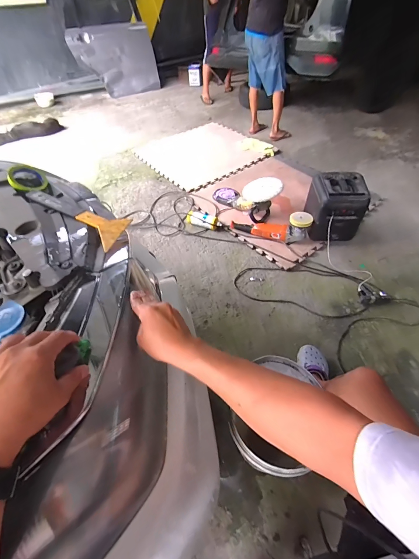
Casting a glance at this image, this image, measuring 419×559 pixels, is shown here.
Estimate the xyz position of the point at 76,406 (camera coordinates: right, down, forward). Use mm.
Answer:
(-179, 170, 361)

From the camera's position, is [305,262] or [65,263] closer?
[65,263]

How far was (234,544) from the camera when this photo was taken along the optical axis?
808mm

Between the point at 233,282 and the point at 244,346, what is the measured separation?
38.2cm

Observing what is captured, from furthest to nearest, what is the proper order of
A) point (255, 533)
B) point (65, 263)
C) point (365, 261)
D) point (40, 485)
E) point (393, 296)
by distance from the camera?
point (365, 261)
point (393, 296)
point (255, 533)
point (65, 263)
point (40, 485)

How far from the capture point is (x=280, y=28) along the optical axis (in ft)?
6.870

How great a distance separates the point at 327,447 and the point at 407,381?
1.038 m

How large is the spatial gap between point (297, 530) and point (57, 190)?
1.266m

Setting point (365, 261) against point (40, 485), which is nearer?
point (40, 485)

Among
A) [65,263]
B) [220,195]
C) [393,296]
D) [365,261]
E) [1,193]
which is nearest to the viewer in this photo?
[65,263]

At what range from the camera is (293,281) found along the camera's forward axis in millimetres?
1484

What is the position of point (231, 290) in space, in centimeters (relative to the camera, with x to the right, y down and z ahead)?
(11.9, 6.0, 148.2)

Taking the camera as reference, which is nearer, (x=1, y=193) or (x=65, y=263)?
(x=65, y=263)

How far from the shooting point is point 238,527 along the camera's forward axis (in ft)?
2.733

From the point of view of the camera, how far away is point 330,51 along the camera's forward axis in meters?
2.140

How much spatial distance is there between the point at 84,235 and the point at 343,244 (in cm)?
141.9

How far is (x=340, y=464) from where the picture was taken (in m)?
0.320

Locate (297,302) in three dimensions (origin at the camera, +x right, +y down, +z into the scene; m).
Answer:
(0.472, 0.126, 1.444)

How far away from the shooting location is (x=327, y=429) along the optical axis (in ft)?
1.095

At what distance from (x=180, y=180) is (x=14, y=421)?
2.231 meters

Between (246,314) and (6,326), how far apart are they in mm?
1065

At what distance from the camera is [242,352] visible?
4.222ft

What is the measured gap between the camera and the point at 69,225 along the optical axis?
24.50 inches
